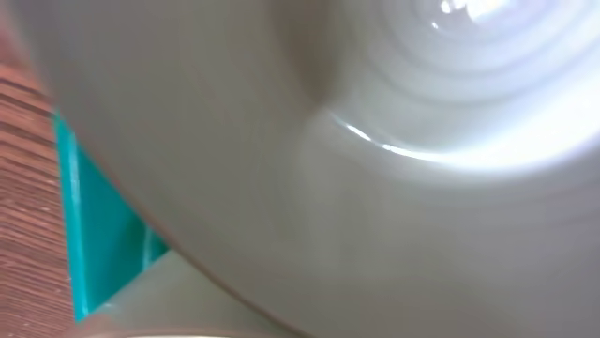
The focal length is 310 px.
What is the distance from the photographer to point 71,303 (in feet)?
0.425

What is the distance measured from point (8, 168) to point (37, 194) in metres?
0.011

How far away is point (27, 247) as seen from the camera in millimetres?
116

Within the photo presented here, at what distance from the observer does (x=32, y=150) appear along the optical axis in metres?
0.095

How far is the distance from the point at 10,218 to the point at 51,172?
31 millimetres

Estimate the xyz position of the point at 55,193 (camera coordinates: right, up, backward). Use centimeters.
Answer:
(-8.4, -0.8, -10.2)

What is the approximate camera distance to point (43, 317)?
0.446ft

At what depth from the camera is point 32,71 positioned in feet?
0.272

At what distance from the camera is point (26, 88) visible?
0.281 ft

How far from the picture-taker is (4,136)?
0.094 metres

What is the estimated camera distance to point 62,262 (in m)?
0.118

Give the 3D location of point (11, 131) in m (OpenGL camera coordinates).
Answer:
(-0.089, 0.012, -0.093)

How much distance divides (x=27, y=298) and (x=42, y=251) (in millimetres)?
34
